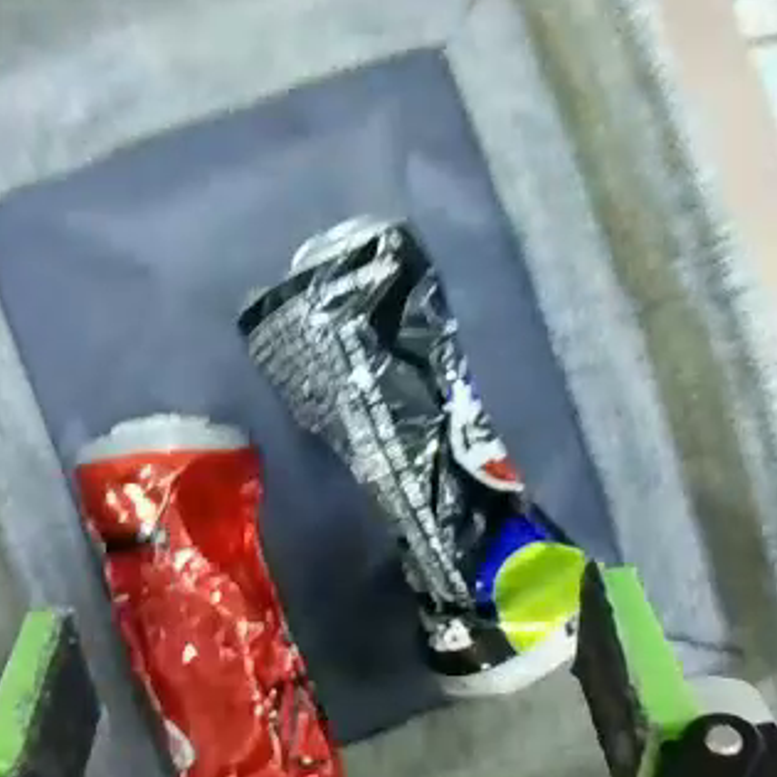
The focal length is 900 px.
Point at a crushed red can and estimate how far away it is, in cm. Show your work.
Location: (171, 482)
Opposite edges: (134, 662), (284, 622)
Size in the image = sqrt((284 - 134)^2 + (662 - 622)^2) = 155 px
Physical size ≈ 4.3 cm
Distance from the camera = focal length * physical size / size in the image = 900 * 4.3 / 155 = 25.0 cm
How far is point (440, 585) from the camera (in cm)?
22.9
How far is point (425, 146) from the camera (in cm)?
27.8
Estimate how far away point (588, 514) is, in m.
0.278
